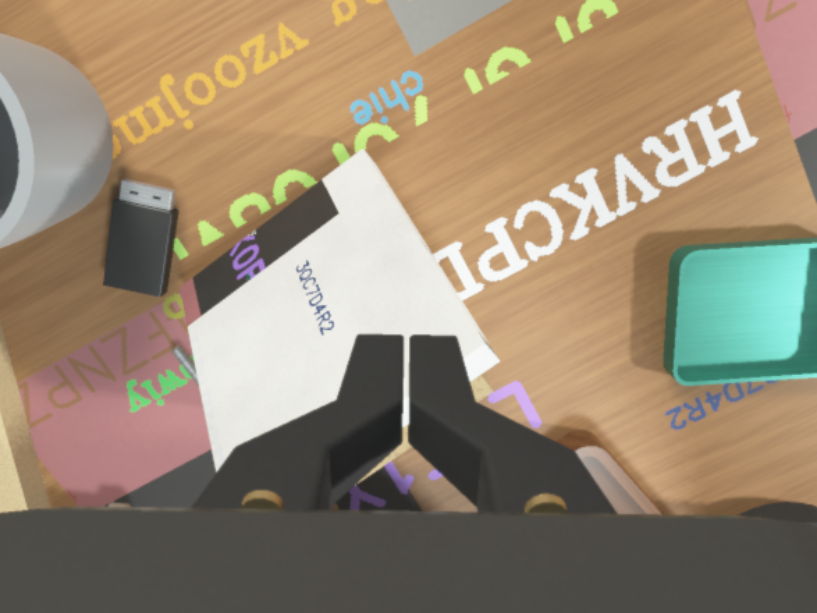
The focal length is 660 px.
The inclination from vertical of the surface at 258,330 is 33°.
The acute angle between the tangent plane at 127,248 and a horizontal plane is 0°.
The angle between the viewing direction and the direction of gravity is 17°.
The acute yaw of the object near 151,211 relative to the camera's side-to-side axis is 77°.
